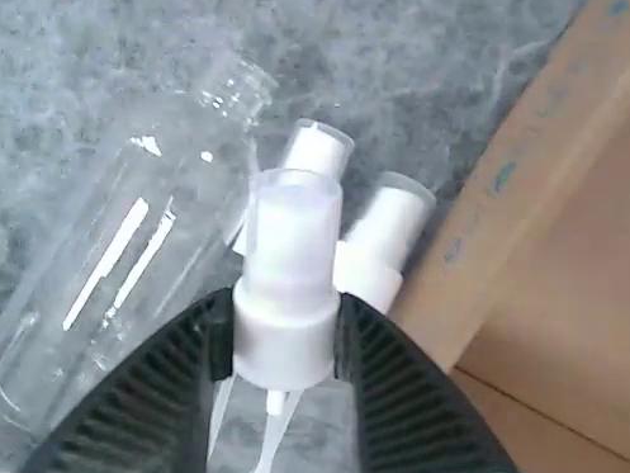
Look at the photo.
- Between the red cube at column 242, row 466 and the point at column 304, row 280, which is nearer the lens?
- Red cube not found.
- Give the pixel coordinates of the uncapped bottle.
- column 128, row 272
